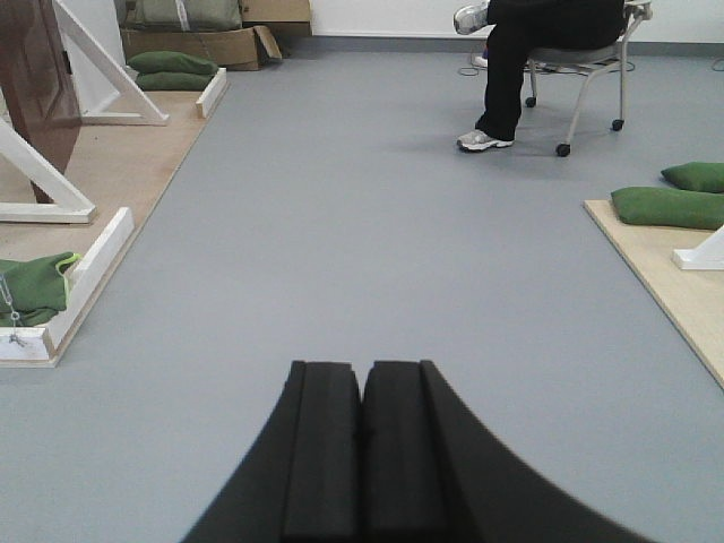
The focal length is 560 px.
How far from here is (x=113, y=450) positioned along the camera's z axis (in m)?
1.175

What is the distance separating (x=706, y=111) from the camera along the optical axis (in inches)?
123.56

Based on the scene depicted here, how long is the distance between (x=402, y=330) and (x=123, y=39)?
9.723 feet

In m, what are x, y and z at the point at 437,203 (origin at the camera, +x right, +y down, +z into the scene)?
(0.294, -0.194, 2.147)

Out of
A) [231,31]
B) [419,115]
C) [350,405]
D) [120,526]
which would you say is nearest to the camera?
[350,405]

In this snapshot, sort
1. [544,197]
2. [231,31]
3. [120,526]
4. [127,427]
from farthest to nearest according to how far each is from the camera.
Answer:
[231,31]
[544,197]
[127,427]
[120,526]

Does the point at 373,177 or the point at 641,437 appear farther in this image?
the point at 373,177

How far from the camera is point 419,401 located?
4.99 inches

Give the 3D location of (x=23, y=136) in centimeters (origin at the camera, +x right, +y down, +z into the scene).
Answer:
(-111.8, -39.1, 188.4)

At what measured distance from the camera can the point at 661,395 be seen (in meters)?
1.335

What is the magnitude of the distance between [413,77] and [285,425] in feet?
12.051

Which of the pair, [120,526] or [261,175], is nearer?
[120,526]

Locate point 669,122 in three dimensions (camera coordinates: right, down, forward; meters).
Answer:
(1.616, -0.687, 2.965)

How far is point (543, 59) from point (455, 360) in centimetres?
161.1

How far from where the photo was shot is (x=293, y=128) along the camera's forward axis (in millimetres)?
2788

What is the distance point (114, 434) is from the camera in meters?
1.209

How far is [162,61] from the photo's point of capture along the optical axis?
314.0 centimetres

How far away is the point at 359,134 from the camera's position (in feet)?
9.014

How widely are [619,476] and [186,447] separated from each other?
0.890 m

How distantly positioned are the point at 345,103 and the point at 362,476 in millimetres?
3145

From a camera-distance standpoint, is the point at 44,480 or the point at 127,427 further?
the point at 127,427

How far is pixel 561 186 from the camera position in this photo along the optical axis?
90.31 inches

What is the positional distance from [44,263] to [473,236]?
1.293 metres
